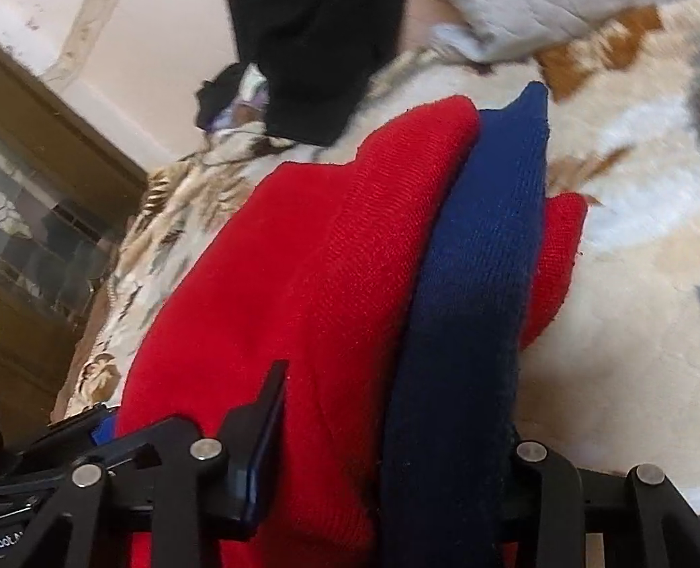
**So how far away from us is point (553, 417) in this picture?**
16.4 centimetres

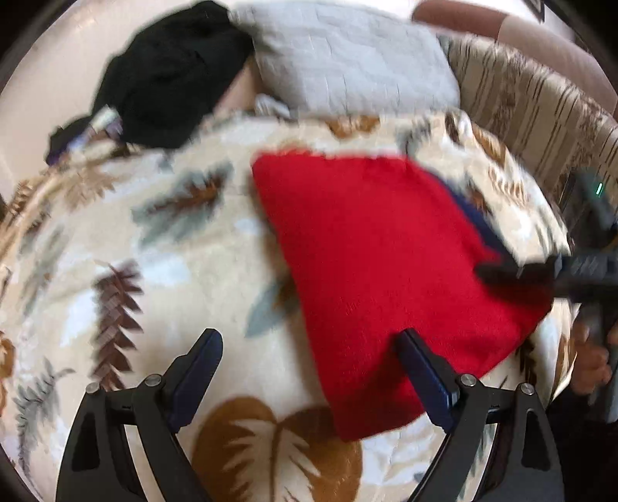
**So how far away from us is point (325, 326) in this picture?**
13.5 centimetres

